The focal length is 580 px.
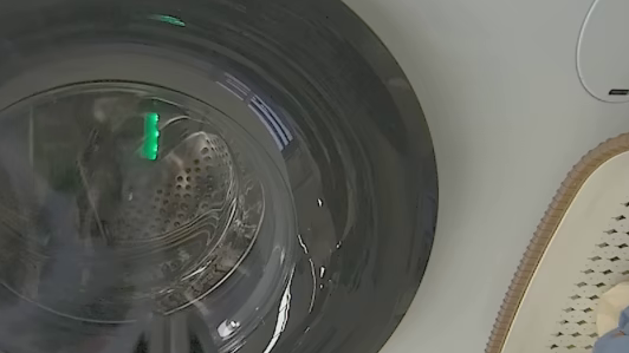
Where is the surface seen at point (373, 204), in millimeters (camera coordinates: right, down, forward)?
(37, 20, 426)

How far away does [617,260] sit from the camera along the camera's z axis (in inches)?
19.23

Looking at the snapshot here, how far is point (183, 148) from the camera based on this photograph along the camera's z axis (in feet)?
1.445

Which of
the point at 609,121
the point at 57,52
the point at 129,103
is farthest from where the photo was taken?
the point at 609,121

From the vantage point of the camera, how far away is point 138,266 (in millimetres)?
481

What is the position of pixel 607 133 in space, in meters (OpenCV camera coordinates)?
(0.205, -0.029, 0.497)

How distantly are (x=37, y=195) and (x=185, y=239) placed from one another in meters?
0.130

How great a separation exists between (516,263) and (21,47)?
1.414 feet

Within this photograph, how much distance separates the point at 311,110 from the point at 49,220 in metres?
0.221

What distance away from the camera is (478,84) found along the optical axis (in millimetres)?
442

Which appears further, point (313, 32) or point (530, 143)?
point (530, 143)

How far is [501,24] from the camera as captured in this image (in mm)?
423

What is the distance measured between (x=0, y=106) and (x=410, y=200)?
0.280 m

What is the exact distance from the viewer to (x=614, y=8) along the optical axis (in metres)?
0.443

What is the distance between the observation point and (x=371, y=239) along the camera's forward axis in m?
0.440

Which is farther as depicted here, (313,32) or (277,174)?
(277,174)

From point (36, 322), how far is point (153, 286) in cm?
10.6

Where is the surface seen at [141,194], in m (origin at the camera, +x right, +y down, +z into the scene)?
(-0.137, 0.013, 0.452)

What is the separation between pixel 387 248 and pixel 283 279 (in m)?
0.088

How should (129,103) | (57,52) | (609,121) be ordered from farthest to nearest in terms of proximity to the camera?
(609,121)
(129,103)
(57,52)

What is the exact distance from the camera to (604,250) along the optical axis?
48.3 cm

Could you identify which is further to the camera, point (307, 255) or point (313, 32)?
point (307, 255)

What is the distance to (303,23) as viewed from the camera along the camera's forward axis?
34.0cm
